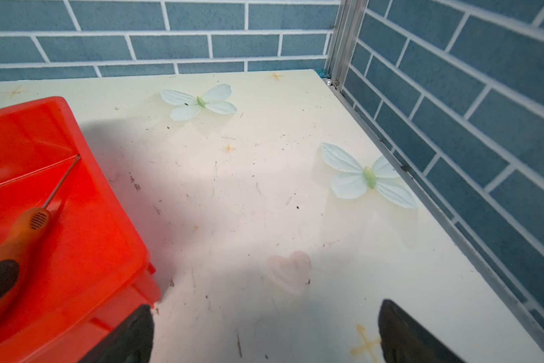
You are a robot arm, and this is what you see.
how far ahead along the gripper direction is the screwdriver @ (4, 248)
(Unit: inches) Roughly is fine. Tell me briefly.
Something like 2in.
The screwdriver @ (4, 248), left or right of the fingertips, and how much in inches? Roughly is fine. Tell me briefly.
For the screwdriver @ (4, 248): 7in left.
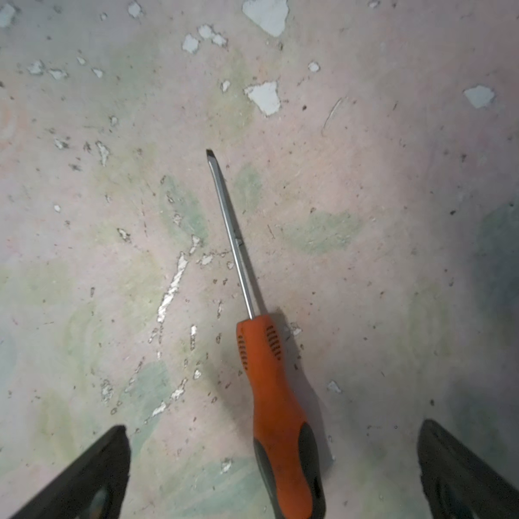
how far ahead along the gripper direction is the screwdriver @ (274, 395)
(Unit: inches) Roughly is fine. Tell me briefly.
Something like 1in.
